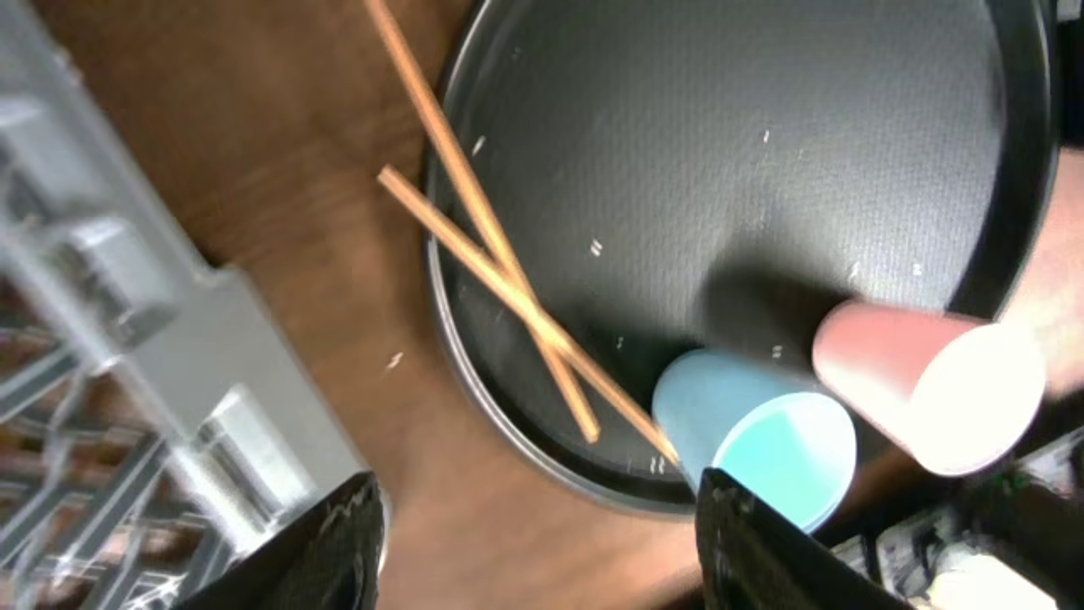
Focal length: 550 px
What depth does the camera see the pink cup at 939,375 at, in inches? 9.9 inches
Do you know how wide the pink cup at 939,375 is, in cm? 7.0 centimeters
